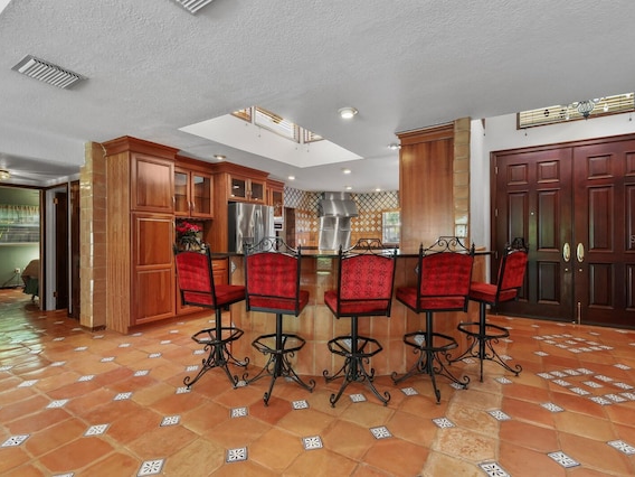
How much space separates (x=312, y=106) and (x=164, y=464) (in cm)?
280

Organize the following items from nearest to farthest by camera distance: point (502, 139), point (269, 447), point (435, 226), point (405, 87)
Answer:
point (269, 447)
point (405, 87)
point (435, 226)
point (502, 139)

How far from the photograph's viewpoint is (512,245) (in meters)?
3.94

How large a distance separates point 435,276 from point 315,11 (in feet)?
5.84

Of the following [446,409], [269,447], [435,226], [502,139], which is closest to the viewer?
[269,447]

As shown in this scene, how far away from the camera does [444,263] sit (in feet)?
7.41

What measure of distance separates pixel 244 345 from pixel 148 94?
2339 mm

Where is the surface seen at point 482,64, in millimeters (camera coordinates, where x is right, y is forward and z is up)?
(1152, 2264, 1215)

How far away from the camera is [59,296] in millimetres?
5310

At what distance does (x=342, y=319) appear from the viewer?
2742mm

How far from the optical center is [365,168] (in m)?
5.69

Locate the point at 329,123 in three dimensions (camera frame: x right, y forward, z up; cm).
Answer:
(12, 341, 121)

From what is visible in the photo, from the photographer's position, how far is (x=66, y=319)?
4.68 m

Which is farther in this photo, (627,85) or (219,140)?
(219,140)

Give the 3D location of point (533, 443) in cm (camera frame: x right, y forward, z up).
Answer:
(121, 181, -114)

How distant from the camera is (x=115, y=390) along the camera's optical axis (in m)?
2.46

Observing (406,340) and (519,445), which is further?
(406,340)

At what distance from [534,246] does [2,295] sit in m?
9.93

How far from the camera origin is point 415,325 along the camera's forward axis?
280 centimetres

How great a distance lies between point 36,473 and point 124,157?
3329 mm

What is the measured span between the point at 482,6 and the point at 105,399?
3.43 meters

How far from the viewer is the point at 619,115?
4004mm

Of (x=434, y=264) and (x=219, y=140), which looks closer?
(x=434, y=264)
